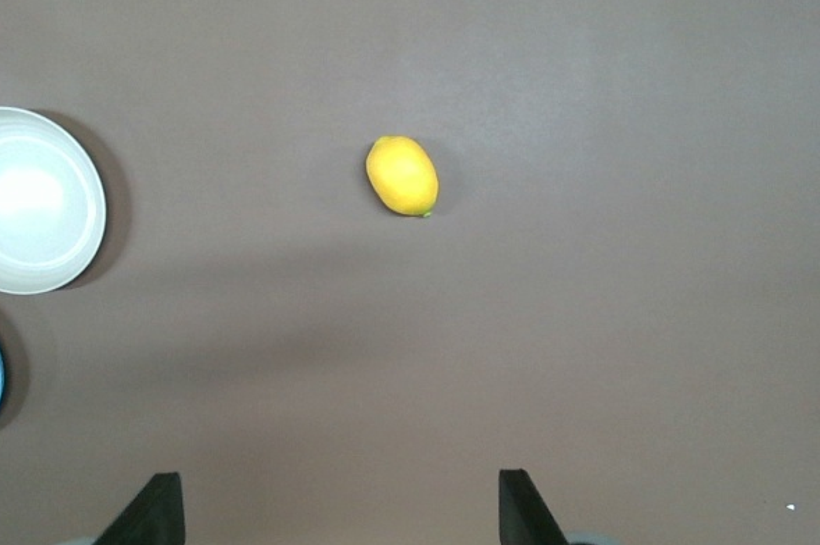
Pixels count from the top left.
Self-check: in my camera frame, up or down to aim at the lemon?
Up, in the camera frame.
What's the approach-axis offset to the lemon from the fingertips, in mm?
Close to 368 mm.
left or right of the jaws: the lemon
It's right for the lemon.
